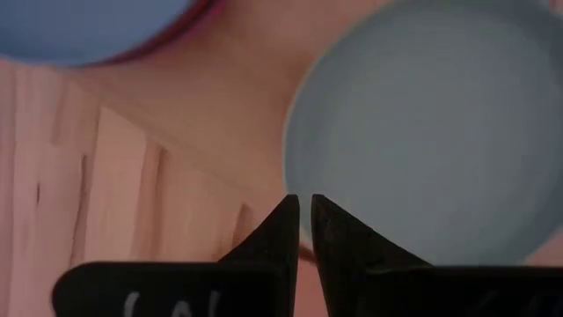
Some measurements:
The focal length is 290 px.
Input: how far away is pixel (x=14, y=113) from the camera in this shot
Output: 9.3 inches.
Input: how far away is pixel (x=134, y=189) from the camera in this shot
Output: 9.9 inches.
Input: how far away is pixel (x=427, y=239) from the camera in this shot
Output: 8.3 inches.
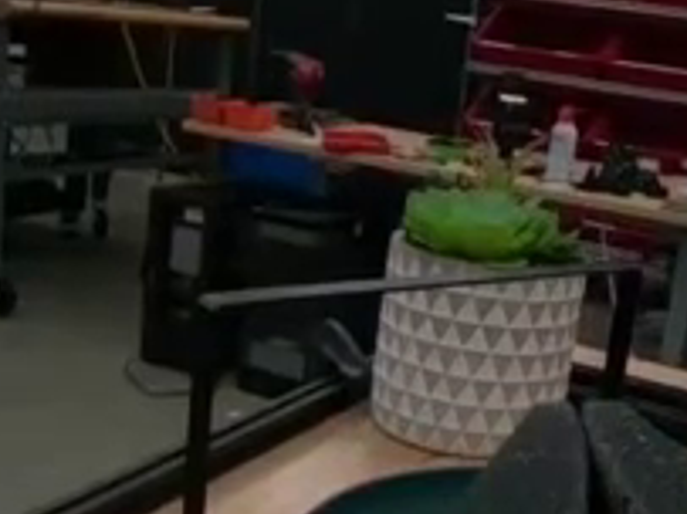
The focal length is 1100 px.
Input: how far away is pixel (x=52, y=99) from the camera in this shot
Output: 137.4 inches.
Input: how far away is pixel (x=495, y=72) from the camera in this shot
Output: 139.9 inches.
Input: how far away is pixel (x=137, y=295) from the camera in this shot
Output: 145.7 inches.
